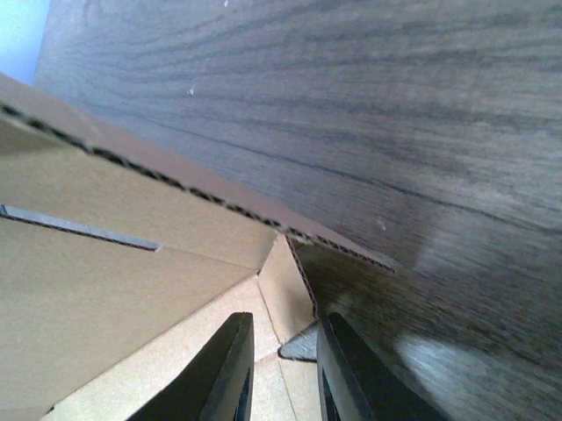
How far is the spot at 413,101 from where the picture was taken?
9.7cm from the camera.
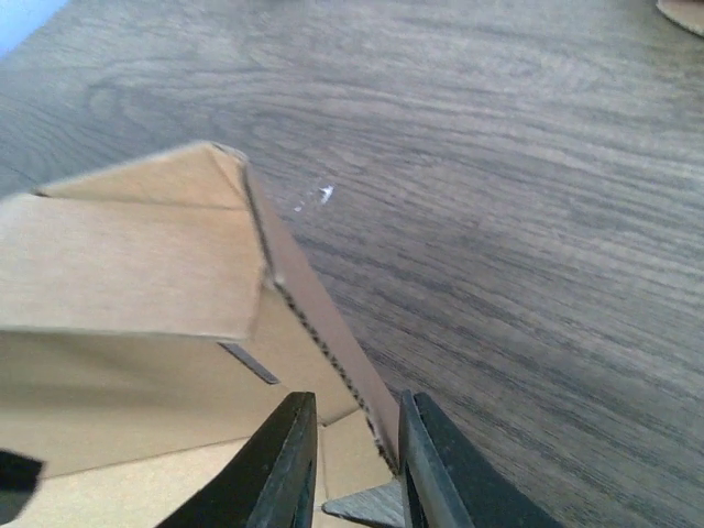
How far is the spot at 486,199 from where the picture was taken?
19.8cm from the camera.
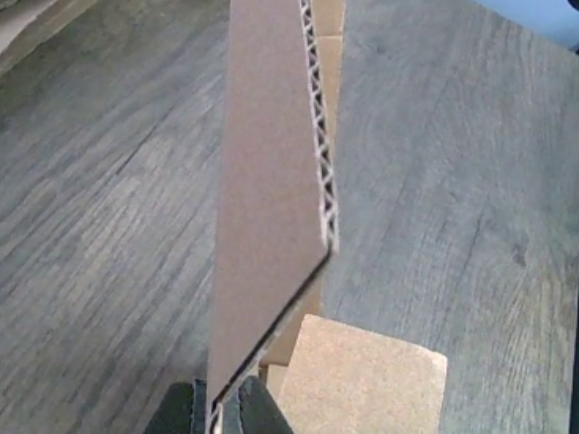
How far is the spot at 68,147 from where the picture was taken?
36.5cm from the camera.
